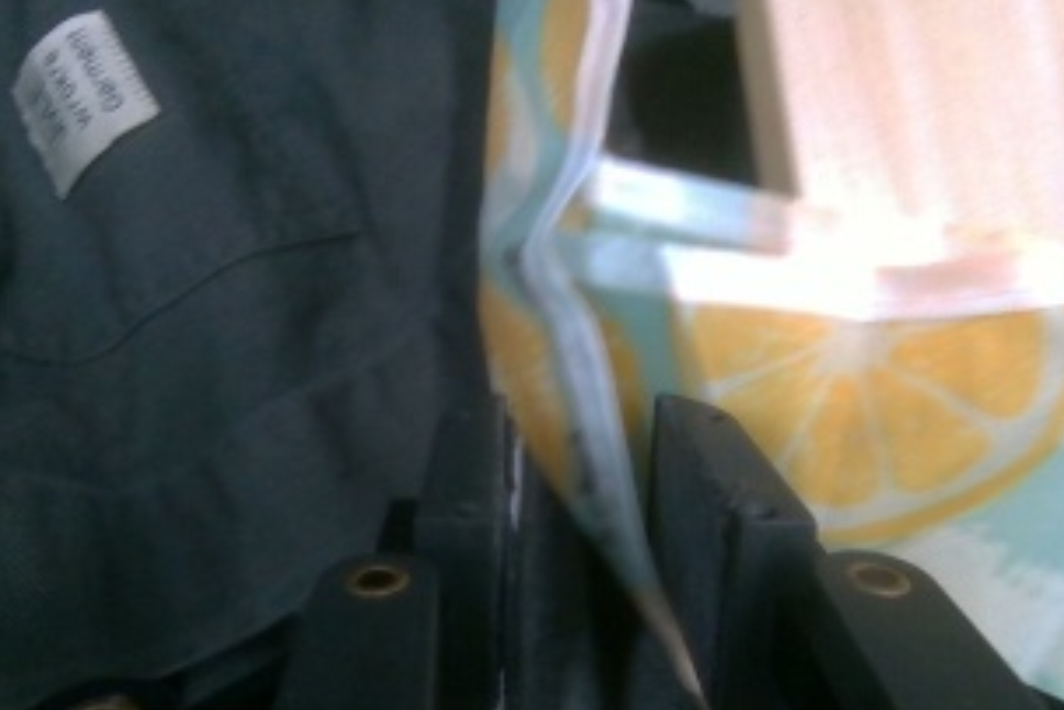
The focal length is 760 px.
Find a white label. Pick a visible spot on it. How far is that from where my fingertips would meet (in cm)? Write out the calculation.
Where the fingertips would meet: at (569, 449), depth ≈ 11.2 cm
White label: at (89, 71), depth ≈ 15.9 cm
Forward = object depth − fingertip depth = 15.9 − 11.2 = 4.7 cm
Right of the fingertips ≈ -9.7 cm
Down from the fingertips ≈ -7.7 cm
Distance = √(forward² + right² + down²) = √(4.7² + (-9.7)² + (-7.7)²) = 13.2 cm
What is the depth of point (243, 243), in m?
0.15
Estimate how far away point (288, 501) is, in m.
0.14
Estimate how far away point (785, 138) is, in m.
0.10
